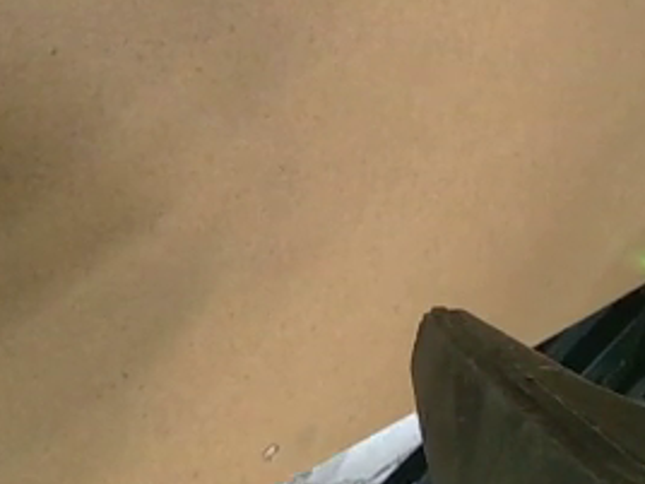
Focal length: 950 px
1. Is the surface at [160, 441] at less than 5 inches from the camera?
no
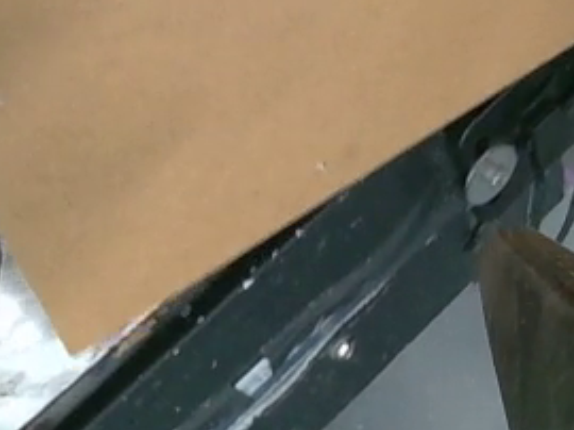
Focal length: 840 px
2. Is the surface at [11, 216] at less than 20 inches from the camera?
yes
